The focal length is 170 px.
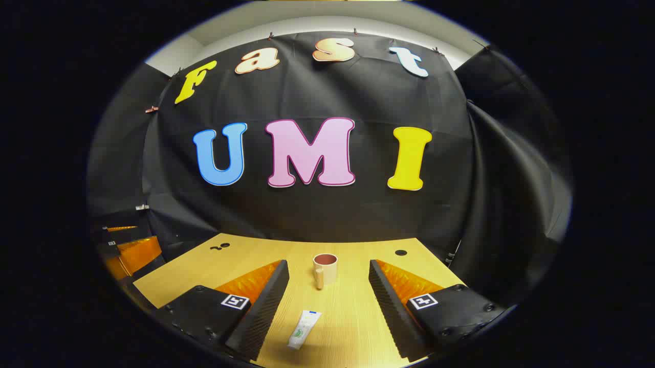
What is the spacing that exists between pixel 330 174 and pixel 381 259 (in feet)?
1.493

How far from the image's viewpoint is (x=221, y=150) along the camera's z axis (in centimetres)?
61.6

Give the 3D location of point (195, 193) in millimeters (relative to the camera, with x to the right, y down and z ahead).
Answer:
(-745, 32, 694)

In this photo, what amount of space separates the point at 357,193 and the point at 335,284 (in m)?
0.425

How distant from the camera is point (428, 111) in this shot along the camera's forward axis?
22.49 inches

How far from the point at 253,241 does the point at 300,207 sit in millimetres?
366

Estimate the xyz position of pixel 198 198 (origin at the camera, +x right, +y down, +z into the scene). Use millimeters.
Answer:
(-732, 64, 707)

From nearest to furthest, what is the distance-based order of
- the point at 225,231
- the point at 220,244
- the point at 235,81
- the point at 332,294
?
the point at 332,294 < the point at 235,81 < the point at 220,244 < the point at 225,231

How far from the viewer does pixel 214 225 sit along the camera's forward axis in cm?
77.8

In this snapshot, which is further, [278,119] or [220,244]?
[220,244]

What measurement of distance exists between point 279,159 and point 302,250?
474 millimetres

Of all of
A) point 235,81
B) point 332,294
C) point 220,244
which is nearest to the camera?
point 332,294

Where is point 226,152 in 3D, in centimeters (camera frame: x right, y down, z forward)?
(-46.0, -18.4, 62.1)

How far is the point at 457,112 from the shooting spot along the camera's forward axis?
0.547m

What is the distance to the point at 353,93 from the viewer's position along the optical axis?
0.573 m

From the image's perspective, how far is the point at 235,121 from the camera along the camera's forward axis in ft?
1.933

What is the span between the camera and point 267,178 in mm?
674

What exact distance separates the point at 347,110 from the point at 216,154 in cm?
62.9

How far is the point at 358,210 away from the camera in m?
0.719

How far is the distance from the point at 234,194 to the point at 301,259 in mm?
465

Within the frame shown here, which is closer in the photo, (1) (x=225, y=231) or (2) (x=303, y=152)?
(2) (x=303, y=152)

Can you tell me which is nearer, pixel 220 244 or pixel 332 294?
pixel 332 294

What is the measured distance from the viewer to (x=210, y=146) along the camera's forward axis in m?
0.599
